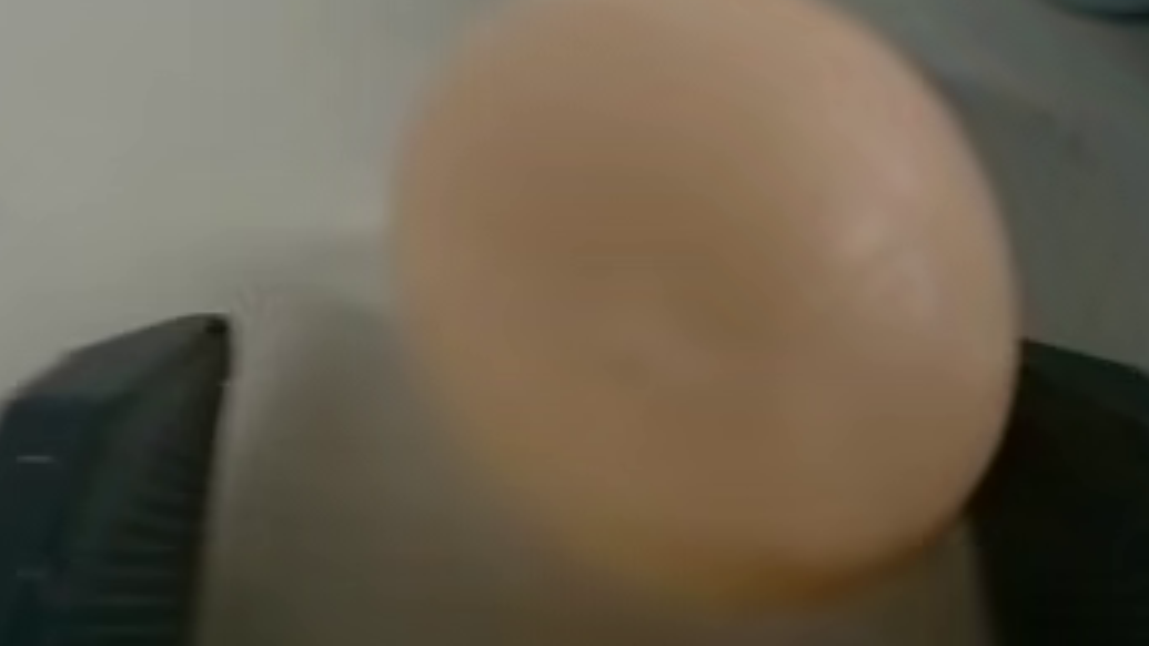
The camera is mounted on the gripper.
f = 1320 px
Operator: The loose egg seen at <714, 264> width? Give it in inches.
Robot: 1.5in
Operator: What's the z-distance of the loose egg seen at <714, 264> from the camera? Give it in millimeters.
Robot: 79mm
